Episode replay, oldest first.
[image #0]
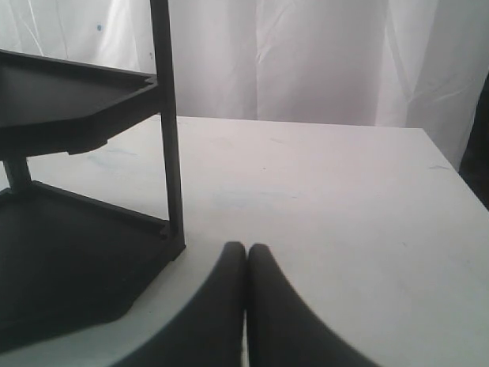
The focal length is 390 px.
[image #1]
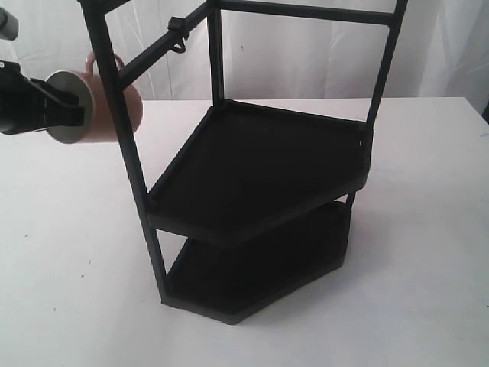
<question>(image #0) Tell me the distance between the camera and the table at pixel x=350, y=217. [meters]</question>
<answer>0.445 meters.</answer>
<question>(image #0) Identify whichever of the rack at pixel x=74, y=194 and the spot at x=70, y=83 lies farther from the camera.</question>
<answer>The rack at pixel x=74, y=194.</answer>
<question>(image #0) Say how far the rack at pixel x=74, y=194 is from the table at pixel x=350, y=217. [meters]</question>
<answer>0.321 meters.</answer>
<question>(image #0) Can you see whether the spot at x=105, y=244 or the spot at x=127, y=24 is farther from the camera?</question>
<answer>The spot at x=127, y=24.</answer>
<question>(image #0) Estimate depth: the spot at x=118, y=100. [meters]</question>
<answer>0.262 meters.</answer>
